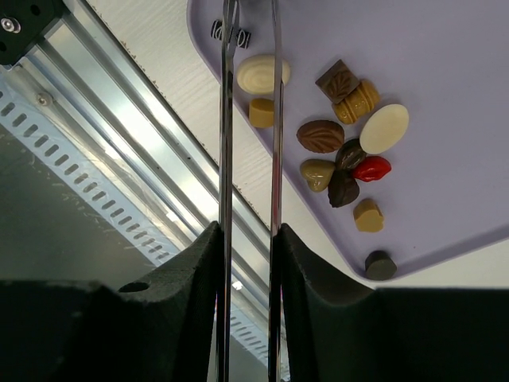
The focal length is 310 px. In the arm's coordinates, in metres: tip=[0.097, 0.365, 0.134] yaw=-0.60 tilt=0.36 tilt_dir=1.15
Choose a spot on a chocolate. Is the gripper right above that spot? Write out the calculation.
Chocolate: at (350, 152)
Where the gripper would land: (261, 144)
Error right in the image ~ 0.068 m
Error up in the image ~ -0.004 m
Image right, in the arm's axes = (cos(yaw), sin(yaw)) = (cos(-0.60), sin(-0.60)) = (0.825, -0.565)
Image up, in the arm's axes = (-sin(yaw), cos(yaw)) = (0.565, 0.825)
Move = error right * image right + error up * image up = 0.068 * (0.825, -0.565) + (-0.004) * (0.565, 0.825) = (0.054, -0.042) m
New position = tip + move = (0.097, 0.365) + (0.054, -0.042) = (0.151, 0.323) m
Distance to move = sqrt(0.054**2 + (-0.042)**2) = 0.068 m
Lined up (within 0.02 m)? 0.068 >= 0.02, so no
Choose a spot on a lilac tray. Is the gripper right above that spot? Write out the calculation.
Lilac tray: at (445, 72)
Where the gripper would land: (261, 144)
Error right in the image ~ 0.128 m
Error up in the image ~ 0.056 m
Image right, in the arm's axes = (cos(yaw), sin(yaw)) = (cos(-0.60), sin(-0.60)) = (0.825, -0.565)
Image up, in the arm's axes = (-sin(yaw), cos(yaw)) = (0.565, 0.825)
Move = error right * image right + error up * image up = 0.128 * (0.825, -0.565) + 0.056 * (0.565, 0.825) = (0.137, -0.026) m
New position = tip + move = (0.097, 0.365) + (0.137, -0.026) = (0.234, 0.339) m
Distance to move = sqrt(0.137**2 + (-0.026)**2) = 0.139 m
Lined up (within 0.02 m)? 0.139 >= 0.02, so no
